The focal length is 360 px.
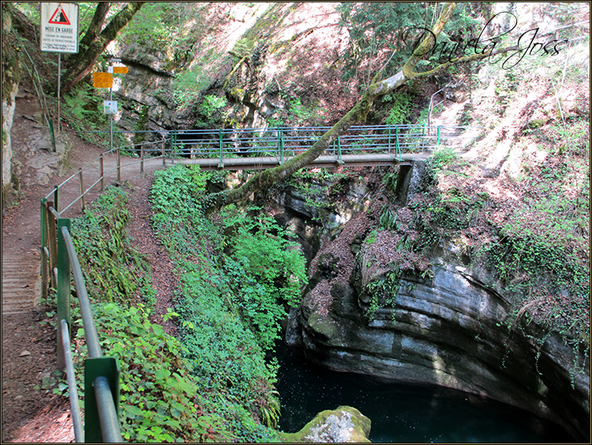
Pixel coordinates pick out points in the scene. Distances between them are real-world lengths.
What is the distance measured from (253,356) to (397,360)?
5483mm

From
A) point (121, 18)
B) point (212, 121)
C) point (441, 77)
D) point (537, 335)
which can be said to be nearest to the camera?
point (537, 335)

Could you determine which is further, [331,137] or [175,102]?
[175,102]

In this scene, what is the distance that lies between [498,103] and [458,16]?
14.2ft

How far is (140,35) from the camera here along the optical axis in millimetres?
18703

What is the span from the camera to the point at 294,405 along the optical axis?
968cm

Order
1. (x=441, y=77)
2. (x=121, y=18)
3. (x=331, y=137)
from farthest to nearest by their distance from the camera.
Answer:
(x=441, y=77) → (x=121, y=18) → (x=331, y=137)

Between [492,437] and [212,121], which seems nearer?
[492,437]

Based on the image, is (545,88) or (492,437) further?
(545,88)

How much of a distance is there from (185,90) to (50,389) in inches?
710

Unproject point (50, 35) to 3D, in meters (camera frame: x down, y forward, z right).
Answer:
(-3.54, 6.89, -4.65)

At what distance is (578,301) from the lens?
25.1ft

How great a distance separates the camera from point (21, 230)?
235 inches

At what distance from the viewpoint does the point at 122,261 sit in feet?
22.4

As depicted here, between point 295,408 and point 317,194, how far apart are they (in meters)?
8.61

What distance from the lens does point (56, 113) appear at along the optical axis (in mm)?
13039

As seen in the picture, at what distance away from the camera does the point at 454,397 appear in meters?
9.90

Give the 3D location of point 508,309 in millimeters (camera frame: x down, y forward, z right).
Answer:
(2053, 8617, 5031)

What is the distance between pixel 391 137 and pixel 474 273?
620 centimetres

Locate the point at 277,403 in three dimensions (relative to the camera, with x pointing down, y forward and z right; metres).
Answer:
(3.33, 6.70, -0.34)

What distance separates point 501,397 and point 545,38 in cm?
1136

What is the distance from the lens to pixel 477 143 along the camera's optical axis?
38.7ft

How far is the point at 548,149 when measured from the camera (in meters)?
9.68
